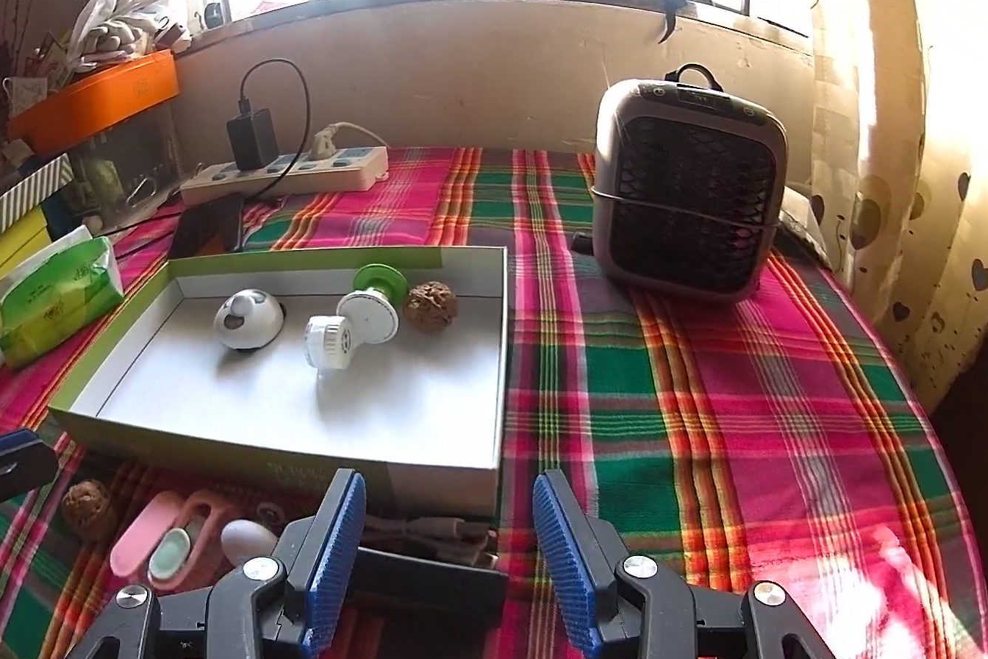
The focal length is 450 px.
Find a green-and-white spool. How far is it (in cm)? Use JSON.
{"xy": [372, 301], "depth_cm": 22.7}
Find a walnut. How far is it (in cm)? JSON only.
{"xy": [431, 308], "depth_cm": 23.5}
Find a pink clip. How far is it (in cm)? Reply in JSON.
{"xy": [155, 532], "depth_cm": 14.5}
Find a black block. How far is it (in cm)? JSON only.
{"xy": [423, 584], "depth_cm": 13.1}
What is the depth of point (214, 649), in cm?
5.4
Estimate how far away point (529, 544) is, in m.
0.160
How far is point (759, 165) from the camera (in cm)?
18.5
